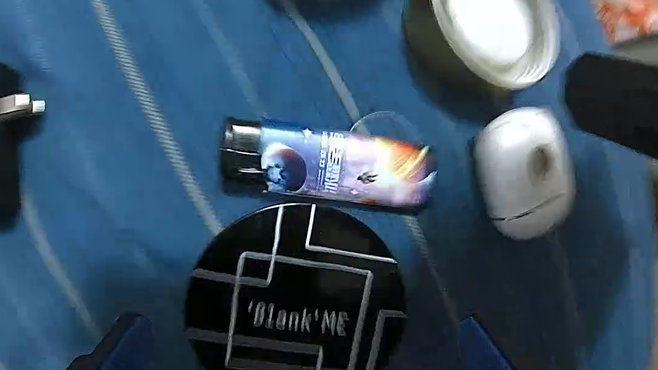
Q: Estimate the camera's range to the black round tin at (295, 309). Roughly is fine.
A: Approximately 12 centimeters
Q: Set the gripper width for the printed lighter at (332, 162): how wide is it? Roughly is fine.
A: Approximately 2 centimeters
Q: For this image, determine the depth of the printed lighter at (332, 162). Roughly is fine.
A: Approximately 12 centimeters
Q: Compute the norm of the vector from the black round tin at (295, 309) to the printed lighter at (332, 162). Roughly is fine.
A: Approximately 5 centimeters
